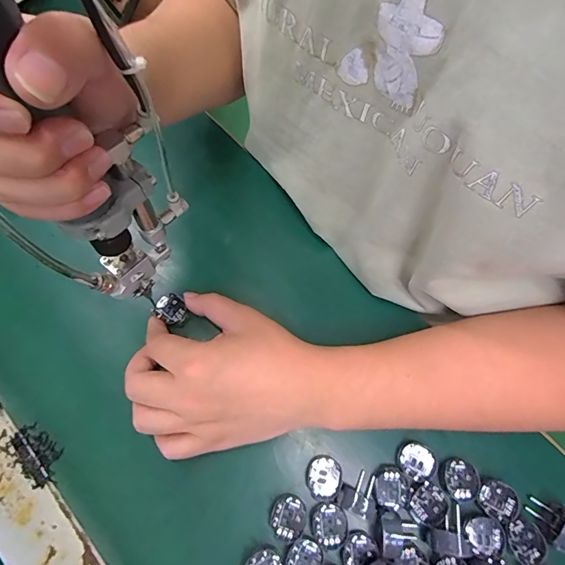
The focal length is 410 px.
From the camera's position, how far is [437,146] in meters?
0.207

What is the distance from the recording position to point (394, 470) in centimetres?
31.4

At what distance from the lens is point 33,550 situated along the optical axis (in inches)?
11.78

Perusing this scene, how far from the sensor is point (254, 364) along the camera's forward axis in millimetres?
281

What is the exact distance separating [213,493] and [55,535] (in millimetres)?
111

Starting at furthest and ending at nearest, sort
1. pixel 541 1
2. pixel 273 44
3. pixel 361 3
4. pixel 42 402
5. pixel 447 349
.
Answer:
pixel 42 402
pixel 447 349
pixel 273 44
pixel 361 3
pixel 541 1

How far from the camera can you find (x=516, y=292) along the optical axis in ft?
0.993

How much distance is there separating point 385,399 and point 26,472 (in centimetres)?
26.6

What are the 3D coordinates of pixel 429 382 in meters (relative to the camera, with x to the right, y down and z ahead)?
(0.101, 0.068, 0.282)

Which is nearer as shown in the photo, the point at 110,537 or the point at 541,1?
the point at 541,1

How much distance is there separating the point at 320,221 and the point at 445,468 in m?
0.216

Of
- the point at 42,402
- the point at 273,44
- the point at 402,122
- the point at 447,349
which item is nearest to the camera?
the point at 402,122

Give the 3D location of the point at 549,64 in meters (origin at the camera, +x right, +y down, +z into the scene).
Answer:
(0.106, -0.087, 0.154)

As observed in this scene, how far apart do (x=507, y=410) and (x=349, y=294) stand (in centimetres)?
14.6

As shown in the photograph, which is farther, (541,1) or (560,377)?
(560,377)

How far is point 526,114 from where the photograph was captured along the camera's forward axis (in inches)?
6.67

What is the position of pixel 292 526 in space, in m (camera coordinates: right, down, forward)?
(0.008, 0.170, 0.300)

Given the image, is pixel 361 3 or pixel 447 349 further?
pixel 447 349

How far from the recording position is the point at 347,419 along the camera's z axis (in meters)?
0.289

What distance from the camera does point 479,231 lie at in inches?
8.70

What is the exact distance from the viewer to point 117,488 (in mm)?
312

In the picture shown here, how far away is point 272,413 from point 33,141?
213mm

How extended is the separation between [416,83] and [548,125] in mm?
68
